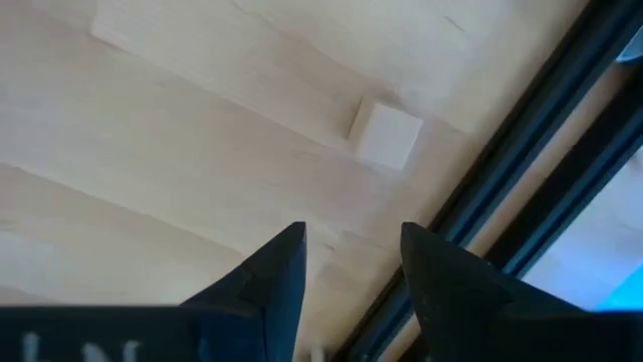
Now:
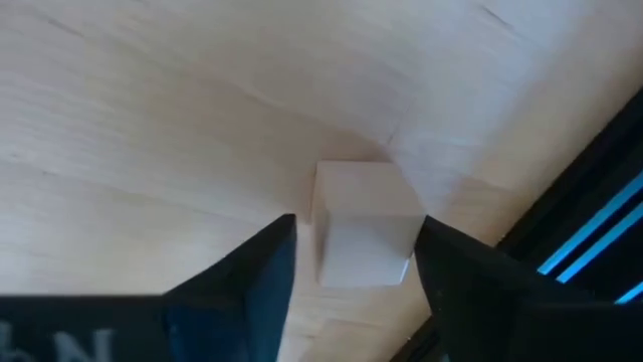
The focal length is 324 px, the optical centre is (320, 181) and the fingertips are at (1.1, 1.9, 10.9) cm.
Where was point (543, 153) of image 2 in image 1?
[484, 108]
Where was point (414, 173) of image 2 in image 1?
[408, 112]
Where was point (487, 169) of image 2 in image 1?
[451, 114]
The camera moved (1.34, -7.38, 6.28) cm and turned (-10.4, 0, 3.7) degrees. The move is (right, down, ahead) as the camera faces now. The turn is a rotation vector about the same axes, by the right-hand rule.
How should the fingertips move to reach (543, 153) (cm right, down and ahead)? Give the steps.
In image 1: (484, 108)
Lens distortion: small
Without the rotation = (484, 108) rotated by (10.4, 0, -3.7) degrees = (487, 31)
Shift in y = 31 - 153 = -122 px
Pixels from centre = 31 - 181 = -150 px
Depth = (focal length * move down - pixels from centre * move ahead) / shift = (324 * (-7.38) - (-150) * 6.28) / (-122) = (-2391.12 - (-942)) / (-122) = -1449.12 / (-122) = 11.9 cm
Right of the camera = (x - centre x) * depth / focal length = (543 - 320) * 11.9 / 324 = 8.2 cm
Down from the camera = (y - centre y) * depth / focal length = (153 - 181) * 11.9 / 324 = -1.0 cm
Offset = (right, down, depth) - fingertips = (8.2, -1.0, 11.9) - (1.1, 1.9, 10.9) = (7.1, -2.9, 1.0) cm
Would closing now pinch that exact spot? no
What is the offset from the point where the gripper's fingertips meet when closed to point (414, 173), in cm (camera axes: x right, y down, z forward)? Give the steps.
In image 1: (408, 112)
Lens distortion: small
Without the rotation = (408, 112) rotated by (10.4, 0, -3.7) degrees = (406, 41)
Shift in y = 41 - 173 = -132 px
Pixels from centre = 41 - 181 = -140 px
Depth = (focal length * move down - pixels from centre * move ahead) / shift = (324 * (-7.38) - (-140) * 6.28) / (-132) = (-2391.12 - (-879.2)) / (-132) = -1511.92 / (-132) = 11.5 cm
Right of the camera = (x - centre x) * depth / focal length = (414 - 320) * 11.5 / 324 = 3.3 cm
Down from the camera = (y - centre y) * depth / focal length = (173 - 181) * 11.5 / 324 = -0.3 cm
Offset = (right, down, depth) - fingertips = (3.3, -0.3, 11.5) - (1.1, 1.9, 10.9) = (2.2, -2.2, 0.6) cm
Would closing now pinch that exact spot? no
